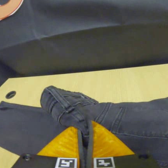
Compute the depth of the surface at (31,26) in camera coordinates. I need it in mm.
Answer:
About 475 mm.
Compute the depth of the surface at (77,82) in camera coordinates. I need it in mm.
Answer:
About 493 mm.
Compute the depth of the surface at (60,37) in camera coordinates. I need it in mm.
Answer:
About 489 mm.
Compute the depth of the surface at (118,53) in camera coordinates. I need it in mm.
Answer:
About 506 mm.
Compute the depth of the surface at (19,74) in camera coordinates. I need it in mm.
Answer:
About 677 mm.
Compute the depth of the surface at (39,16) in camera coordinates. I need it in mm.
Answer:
About 440 mm.
